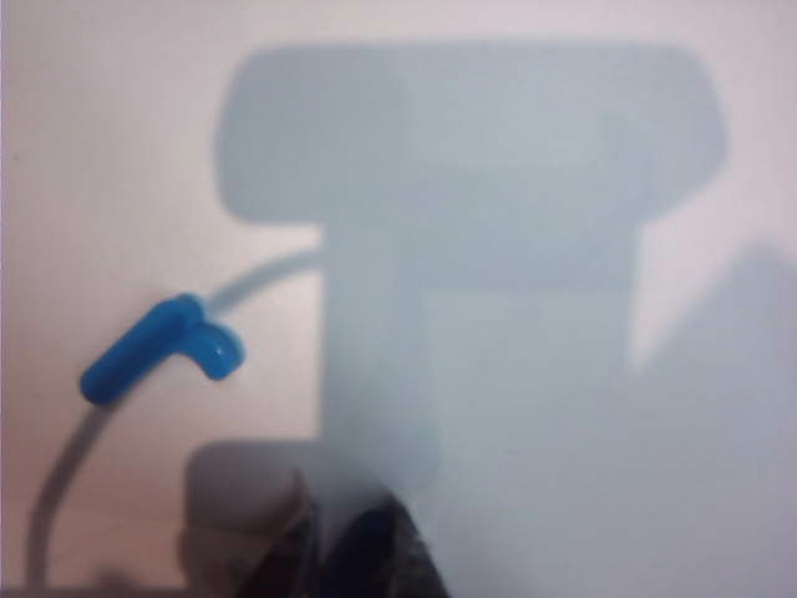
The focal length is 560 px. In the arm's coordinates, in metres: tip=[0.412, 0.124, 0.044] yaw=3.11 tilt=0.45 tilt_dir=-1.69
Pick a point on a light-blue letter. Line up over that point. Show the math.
Light-blue letter: at (162, 348)
Going straight down, the gripper lands at: (354, 504)
Error right in the picture ≈ -0.031 m
Error up in the picture ≈ 0.028 m
Picture right, in the arm's axes = (cos(yaw), sin(yaw)) = (cos(3.11), sin(3.11)) = (-1.000, 0.032)
Picture up, in the arm's axes = (-sin(yaw), cos(yaw)) = (-0.032, -1.000)
Move = error right · picture right + error up · picture up = -0.031 · (-1.000, 0.032) + 0.028 · (-0.032, -1.000) = (0.030, -0.029) m
New position = tip + move = (0.412, 0.124) + (0.030, -0.029) = (0.442, 0.095) m
Distance to move = √(0.030² + (-0.029)²) = 0.042 m
Lined up before moving (within 0.02 m)? 0.042 ≥ 0.02, so no
